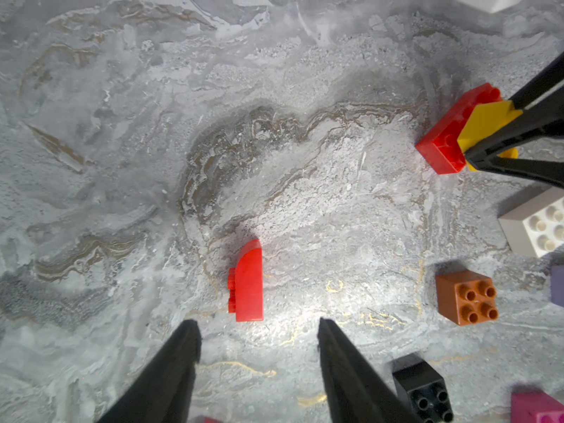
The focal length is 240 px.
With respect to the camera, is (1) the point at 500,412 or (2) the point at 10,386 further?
(1) the point at 500,412

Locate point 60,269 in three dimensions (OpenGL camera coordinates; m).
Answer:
(-0.172, -0.042, -0.169)

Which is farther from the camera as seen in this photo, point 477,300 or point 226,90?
point 477,300

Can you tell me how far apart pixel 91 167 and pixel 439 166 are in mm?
276

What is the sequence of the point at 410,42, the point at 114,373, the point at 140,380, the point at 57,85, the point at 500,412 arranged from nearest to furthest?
1. the point at 140,380
2. the point at 57,85
3. the point at 114,373
4. the point at 410,42
5. the point at 500,412

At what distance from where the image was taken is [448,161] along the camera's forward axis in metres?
0.193

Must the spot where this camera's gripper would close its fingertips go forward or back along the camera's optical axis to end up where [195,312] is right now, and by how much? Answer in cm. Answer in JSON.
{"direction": "forward", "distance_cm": 9.1}

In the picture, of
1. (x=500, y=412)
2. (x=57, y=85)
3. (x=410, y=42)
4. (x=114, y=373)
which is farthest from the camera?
(x=500, y=412)

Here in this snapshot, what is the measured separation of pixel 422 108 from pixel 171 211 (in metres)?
0.221

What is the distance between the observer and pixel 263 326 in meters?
0.198

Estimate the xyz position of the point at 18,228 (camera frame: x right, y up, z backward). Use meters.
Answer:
(-0.202, -0.012, -0.162)

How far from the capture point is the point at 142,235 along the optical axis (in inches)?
6.98

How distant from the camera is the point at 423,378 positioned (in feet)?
0.682

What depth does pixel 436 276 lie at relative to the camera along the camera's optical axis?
8.60 inches

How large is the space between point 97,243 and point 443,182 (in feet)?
0.940

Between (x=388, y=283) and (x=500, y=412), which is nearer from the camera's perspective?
(x=388, y=283)

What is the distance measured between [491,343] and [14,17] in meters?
0.461

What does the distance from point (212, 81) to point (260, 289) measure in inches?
5.98

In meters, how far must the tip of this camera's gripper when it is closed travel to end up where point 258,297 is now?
0.066

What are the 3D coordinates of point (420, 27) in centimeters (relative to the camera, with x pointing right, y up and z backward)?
(11.4, 14.4, -20.3)

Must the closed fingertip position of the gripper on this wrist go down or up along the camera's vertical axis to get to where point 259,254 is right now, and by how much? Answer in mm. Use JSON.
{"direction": "up", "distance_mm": 19}

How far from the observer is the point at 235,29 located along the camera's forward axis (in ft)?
0.587

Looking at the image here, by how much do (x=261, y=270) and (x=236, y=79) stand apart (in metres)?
0.139

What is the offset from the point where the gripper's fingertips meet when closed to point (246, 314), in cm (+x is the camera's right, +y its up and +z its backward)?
(-1.6, -1.9, -6.5)

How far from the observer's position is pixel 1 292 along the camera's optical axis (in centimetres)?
16.3

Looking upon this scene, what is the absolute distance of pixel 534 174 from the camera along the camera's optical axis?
16.5 centimetres

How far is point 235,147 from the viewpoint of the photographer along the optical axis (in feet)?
0.606
